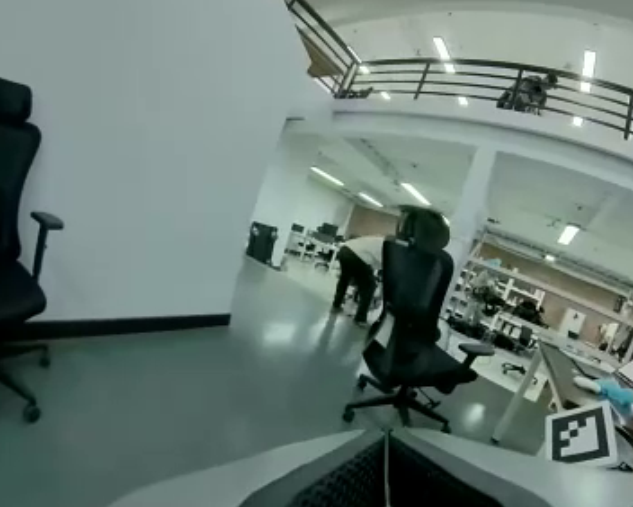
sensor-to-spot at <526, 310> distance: 7 feet
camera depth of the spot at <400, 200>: 16 feet
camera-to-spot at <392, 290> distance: 4 feet
